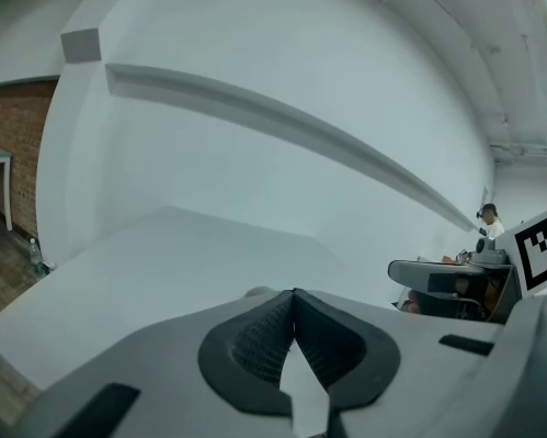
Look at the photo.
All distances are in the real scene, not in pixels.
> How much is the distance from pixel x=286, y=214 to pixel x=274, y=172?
11.8 in.
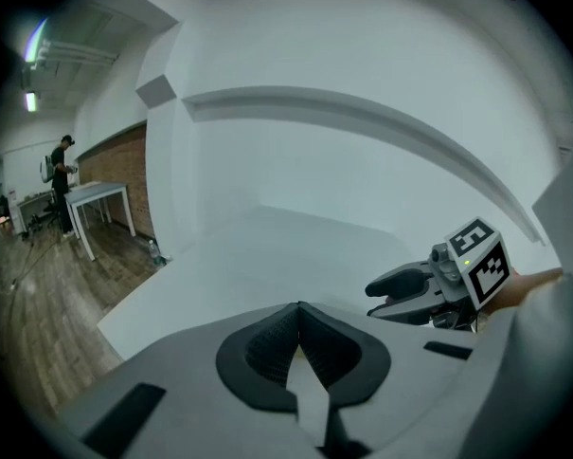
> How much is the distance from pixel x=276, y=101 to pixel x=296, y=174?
19.9 in.
